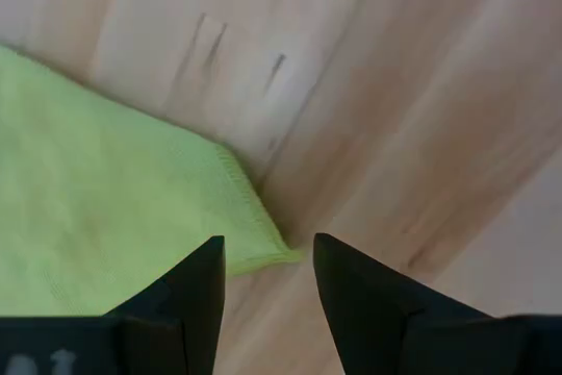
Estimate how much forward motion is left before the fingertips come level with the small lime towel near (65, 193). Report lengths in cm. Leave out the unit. 7.3
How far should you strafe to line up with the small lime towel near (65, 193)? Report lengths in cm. left by 10.3
